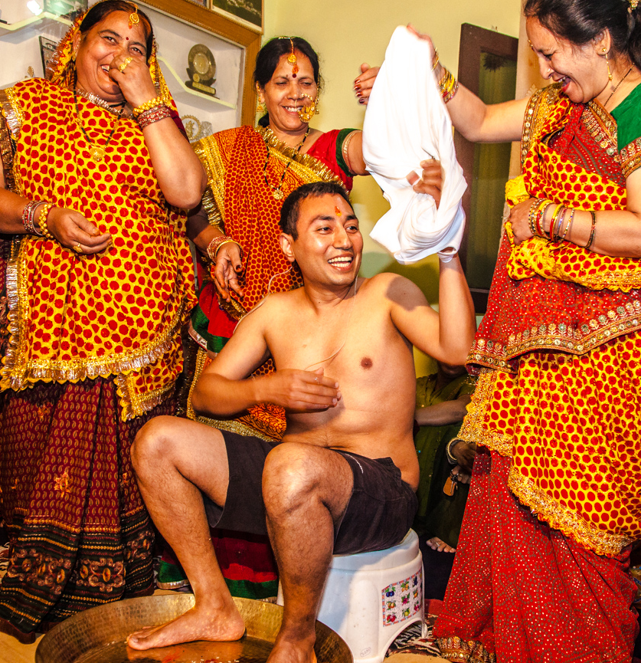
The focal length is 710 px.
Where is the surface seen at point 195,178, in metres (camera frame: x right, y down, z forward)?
(-0.41, -0.50, 2.34)

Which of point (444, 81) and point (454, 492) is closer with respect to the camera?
point (444, 81)

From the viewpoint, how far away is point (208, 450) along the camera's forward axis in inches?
78.4

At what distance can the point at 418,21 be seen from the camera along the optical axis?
3601 mm

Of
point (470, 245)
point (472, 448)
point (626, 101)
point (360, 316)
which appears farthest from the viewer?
point (470, 245)

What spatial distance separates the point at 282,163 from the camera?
8.89 feet

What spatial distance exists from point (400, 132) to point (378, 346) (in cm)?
62

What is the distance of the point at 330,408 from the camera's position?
2.09m

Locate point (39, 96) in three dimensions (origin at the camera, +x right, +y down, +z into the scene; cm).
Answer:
(-90, -76, 230)

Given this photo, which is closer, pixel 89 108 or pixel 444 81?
pixel 444 81

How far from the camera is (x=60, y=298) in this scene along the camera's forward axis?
2.25 meters

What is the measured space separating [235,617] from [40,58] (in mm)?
2713

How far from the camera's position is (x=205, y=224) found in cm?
268

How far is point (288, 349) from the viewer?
2222mm

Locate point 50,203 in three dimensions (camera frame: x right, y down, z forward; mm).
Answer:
(-844, -399, 2232)

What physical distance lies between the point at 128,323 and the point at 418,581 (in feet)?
3.93

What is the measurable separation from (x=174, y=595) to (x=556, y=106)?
1717mm

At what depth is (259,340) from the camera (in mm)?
2265

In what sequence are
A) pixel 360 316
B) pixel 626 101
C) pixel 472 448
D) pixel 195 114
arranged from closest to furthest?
pixel 626 101, pixel 360 316, pixel 472 448, pixel 195 114

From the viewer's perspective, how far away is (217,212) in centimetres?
273

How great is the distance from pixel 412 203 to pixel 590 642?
1177 millimetres

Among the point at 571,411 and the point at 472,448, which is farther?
the point at 472,448

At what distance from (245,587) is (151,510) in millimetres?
645
